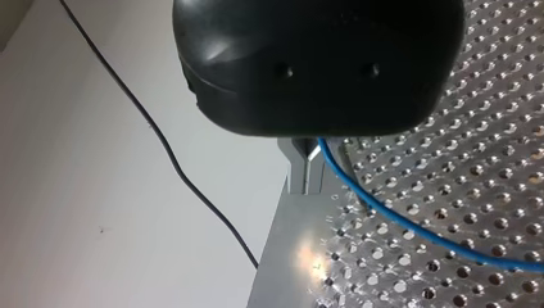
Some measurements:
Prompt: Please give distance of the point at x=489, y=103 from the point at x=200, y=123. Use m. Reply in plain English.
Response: Taking depth into account, the point at x=489, y=103 and the point at x=200, y=123 are 1.101 m apart.

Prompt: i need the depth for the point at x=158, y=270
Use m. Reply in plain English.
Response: The distance from the camera to the point at x=158, y=270 comes out to 1.157 m.

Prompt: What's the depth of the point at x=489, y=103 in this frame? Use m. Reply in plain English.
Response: From the lens, the point at x=489, y=103 is about 0.323 m away.

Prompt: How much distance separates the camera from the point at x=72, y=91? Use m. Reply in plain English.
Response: The camera depth at the point at x=72, y=91 is 1.672 m.

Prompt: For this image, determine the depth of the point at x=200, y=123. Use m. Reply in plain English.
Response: In camera coordinates, the point at x=200, y=123 has a depth of 1.330 m.

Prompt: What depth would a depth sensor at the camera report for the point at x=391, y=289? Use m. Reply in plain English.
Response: The point at x=391, y=289 lies at roughly 0.286 m from the camera.

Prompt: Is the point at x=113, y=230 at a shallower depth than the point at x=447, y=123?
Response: No

